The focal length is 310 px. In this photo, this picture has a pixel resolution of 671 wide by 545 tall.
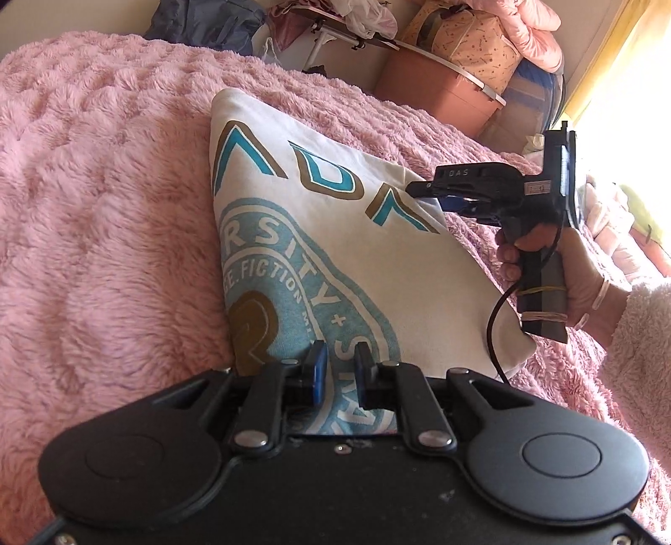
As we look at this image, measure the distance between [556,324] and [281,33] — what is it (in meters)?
1.610

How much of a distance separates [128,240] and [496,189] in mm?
270

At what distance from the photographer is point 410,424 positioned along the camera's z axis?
0.214 ft

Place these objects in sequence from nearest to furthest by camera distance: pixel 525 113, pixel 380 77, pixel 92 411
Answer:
pixel 92 411 → pixel 525 113 → pixel 380 77

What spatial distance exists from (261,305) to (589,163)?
5.546 ft

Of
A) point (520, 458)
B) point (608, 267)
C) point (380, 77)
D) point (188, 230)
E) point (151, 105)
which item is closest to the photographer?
point (520, 458)

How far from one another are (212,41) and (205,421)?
4.675 feet

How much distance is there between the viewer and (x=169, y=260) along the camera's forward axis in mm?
166

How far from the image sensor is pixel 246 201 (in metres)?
0.178

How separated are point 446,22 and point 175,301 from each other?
151.0 cm

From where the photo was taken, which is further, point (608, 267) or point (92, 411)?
point (608, 267)

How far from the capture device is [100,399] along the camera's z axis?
99mm

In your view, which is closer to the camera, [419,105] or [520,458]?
[520,458]

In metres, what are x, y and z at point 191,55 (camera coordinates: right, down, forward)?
(-0.335, -0.476, 0.496)

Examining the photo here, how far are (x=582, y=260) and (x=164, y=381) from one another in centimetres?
29.3

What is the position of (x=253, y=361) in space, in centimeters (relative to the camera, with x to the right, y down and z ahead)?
(-4.0, 3.8, 12.8)

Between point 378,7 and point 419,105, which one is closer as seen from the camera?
point 378,7

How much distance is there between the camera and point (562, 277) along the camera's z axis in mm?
211

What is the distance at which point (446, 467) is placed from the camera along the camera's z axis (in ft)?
0.171

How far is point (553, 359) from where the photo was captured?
0.262 m

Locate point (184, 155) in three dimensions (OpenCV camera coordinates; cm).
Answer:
(-13.8, -10.2, 23.1)

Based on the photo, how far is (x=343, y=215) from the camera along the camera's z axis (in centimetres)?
22.5

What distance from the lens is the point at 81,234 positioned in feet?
0.460
